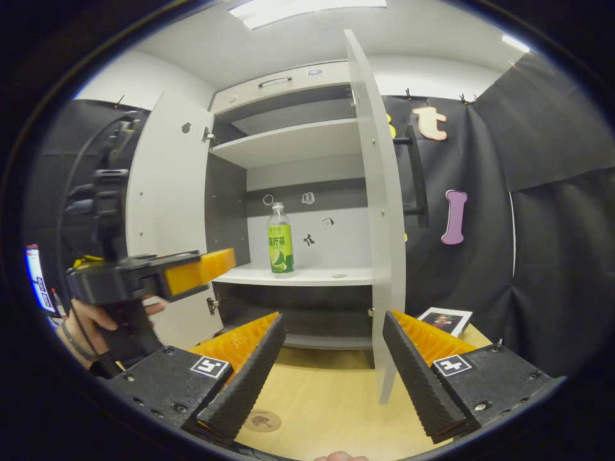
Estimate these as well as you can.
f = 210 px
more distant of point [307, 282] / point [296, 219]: Point [296, 219].
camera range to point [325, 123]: 48.7 centimetres.
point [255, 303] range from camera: 82.6 centimetres.
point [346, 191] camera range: 70.8 centimetres.
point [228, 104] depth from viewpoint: 53.5 centimetres.
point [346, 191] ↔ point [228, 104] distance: 55.8 centimetres.
